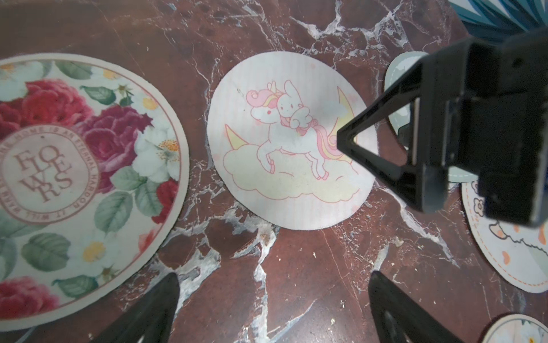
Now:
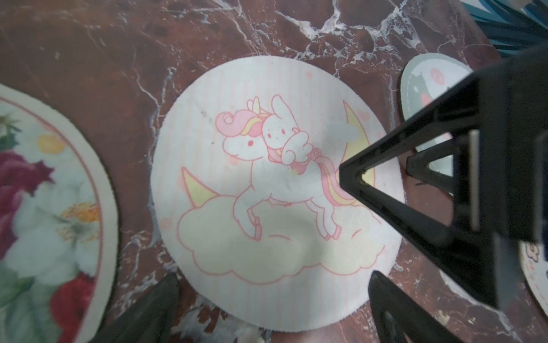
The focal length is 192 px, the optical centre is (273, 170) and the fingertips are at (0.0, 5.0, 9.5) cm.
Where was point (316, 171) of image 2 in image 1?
[313, 134]
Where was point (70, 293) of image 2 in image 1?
[166, 188]
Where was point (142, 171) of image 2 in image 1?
[201, 125]
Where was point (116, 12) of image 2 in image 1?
[181, 19]
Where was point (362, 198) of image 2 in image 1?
[351, 154]
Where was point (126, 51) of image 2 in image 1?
[188, 46]
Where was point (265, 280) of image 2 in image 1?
[276, 198]
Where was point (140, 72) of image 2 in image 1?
[197, 61]
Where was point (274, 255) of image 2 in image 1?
[283, 184]
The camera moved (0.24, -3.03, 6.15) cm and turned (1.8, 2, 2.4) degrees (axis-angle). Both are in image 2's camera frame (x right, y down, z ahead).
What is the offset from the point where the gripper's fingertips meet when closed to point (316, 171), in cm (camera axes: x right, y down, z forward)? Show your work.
Same point in image 1: (313, 134)
Lens distortion: small, but non-square pixels can throw off triangulation
Depth by eye: about 14.0 cm
Right of the camera = (x - centre x) * depth / focal length = (316 - 273) * 14.0 / 192 = 3.1 cm
Down from the camera = (y - centre y) * depth / focal length = (171 - 170) * 14.0 / 192 = 0.1 cm
Offset = (right, down, depth) - fingertips = (3.1, 0.1, 14.0) - (0.0, 5.0, 9.5) = (3.1, -4.9, 4.5) cm
Would the fingertips close on that exact spot? no
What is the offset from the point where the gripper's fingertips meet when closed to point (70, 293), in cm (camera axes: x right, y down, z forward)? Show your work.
Same point in image 1: (166, 188)
Lens distortion: small
Without the rotation = (166, 188) rotated by (-1.8, -2, -2.4) degrees = (158, 199)
Shift in y = 199 - 293 = -94 px
Pixels from centre = 199 - 170 = 29 px
Depth = (focal length * move down - pixels from centre * move ahead) / shift = (192 * (-3.03) - 29 * 6.15) / (-94) = (-581.76 - 178.35) / (-94) = -760.11 / (-94) = 8.1 cm
Right of the camera: about -8.6 cm
Down from the camera: about 4.9 cm
Offset = (right, down, depth) - fingertips = (-8.6, 4.9, 8.1) - (0.0, 5.0, 9.5) = (-8.6, -0.1, -1.4) cm
Would the fingertips close on that exact spot? no
